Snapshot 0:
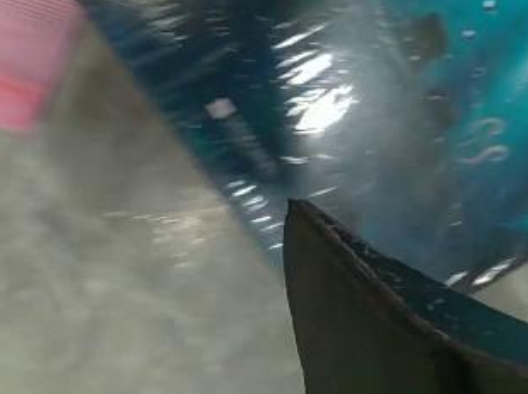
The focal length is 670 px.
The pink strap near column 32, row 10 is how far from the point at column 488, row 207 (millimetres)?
137

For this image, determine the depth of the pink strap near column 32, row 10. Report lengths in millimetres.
180

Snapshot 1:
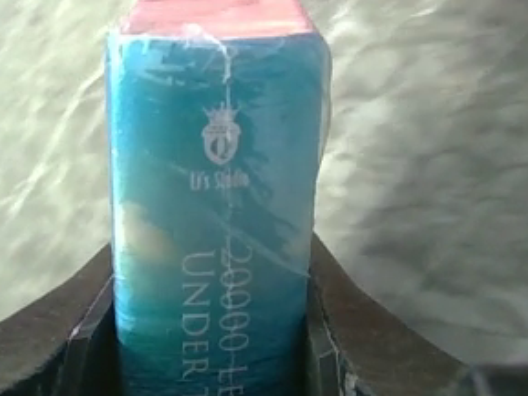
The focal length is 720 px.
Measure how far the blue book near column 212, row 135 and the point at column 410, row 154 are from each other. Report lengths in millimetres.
189

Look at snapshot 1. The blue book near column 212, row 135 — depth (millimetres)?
82

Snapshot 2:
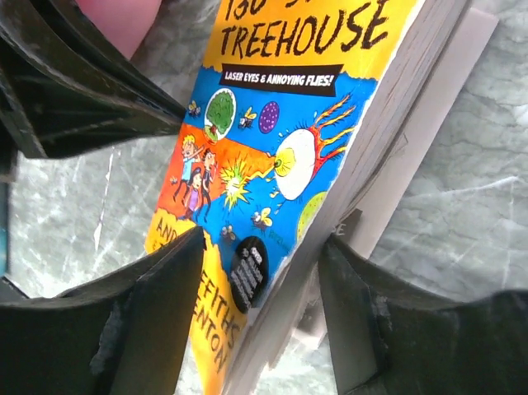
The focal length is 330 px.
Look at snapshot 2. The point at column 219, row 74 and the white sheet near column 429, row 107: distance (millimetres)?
110

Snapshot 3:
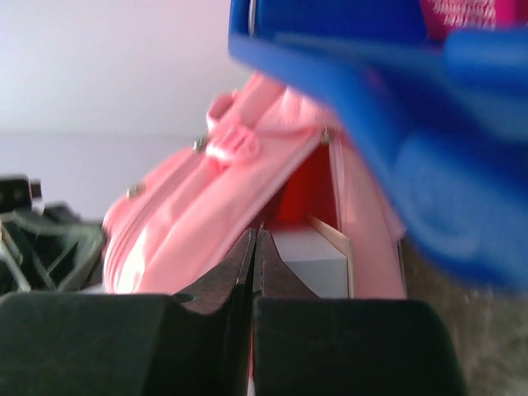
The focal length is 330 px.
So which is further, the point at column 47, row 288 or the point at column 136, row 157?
point at column 136, row 157

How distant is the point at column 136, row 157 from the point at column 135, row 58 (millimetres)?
297

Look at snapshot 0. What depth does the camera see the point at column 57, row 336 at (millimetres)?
223

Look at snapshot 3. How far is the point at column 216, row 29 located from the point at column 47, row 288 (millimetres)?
416

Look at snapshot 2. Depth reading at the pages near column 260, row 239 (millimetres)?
139

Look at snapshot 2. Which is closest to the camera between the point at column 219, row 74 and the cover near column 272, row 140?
cover near column 272, row 140

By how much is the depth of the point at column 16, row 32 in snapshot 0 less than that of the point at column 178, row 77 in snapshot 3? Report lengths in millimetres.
433

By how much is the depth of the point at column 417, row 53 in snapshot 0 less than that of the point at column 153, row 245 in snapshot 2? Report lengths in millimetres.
38

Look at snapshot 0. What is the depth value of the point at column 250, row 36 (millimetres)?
169

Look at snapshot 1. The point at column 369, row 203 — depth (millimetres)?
271

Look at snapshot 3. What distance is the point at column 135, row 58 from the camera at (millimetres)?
552

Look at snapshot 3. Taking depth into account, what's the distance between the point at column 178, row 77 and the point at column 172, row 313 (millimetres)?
649

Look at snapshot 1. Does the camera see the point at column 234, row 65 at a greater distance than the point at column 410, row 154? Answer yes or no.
no

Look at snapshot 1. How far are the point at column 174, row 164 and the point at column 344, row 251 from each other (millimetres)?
198

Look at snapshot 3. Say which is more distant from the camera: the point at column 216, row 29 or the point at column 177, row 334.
point at column 216, row 29

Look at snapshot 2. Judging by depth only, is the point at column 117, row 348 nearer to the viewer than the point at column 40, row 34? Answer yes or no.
yes

